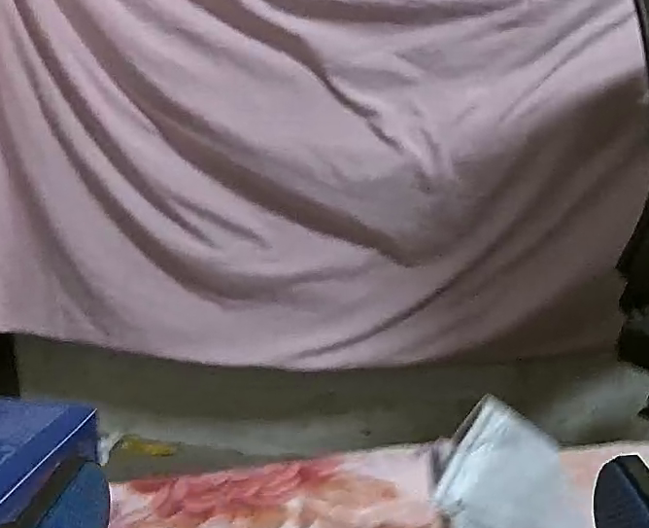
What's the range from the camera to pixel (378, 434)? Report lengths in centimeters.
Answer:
~121.5 cm
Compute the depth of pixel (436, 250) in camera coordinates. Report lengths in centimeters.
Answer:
~104.7 cm
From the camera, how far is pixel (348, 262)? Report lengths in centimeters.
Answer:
~106.0 cm
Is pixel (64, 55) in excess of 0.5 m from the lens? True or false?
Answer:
true
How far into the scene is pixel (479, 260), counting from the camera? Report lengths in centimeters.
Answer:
~105.0 cm
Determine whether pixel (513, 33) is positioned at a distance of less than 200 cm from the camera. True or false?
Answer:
true
